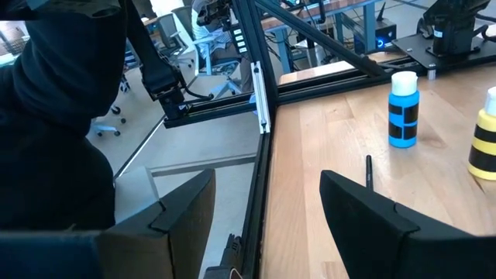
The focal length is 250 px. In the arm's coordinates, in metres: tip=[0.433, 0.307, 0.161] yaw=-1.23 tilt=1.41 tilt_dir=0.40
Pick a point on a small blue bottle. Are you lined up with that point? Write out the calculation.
Small blue bottle: pixel (404, 95)
Going straight down, the gripper lands: below the image
Offset right in the image ≈ 0.159 m
Offset up in the image ≈ 0.208 m
Image right, in the arm's axes = (cos(yaw), sin(yaw)) = (cos(-1.23), sin(-1.23)) = (0.334, -0.942)
Image up, in the arm's axes = (-sin(yaw), cos(yaw)) = (0.942, 0.334)
Move = offset right × image right + offset up × image up = 0.159 × (0.334, -0.942) + 0.208 × (0.942, 0.334) = (0.249, -0.080) m
Goal = tip + move = (0.433, 0.307) + (0.249, -0.080) = (0.682, 0.227) m
Length of the move = √(0.249² + (-0.080)²) = 0.262 m
Lined up (within 0.02 m)? 0.262 ≥ 0.02, so no
